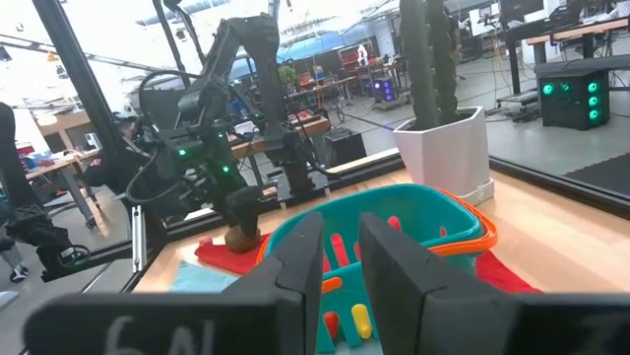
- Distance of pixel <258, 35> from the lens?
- The range from the camera to pixel <258, 35> is 675 mm.
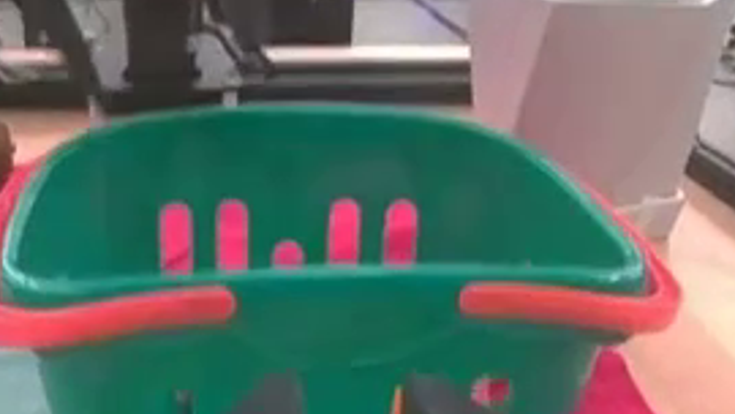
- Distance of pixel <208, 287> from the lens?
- The range from the camera to pixel <208, 287> is 254 mm.
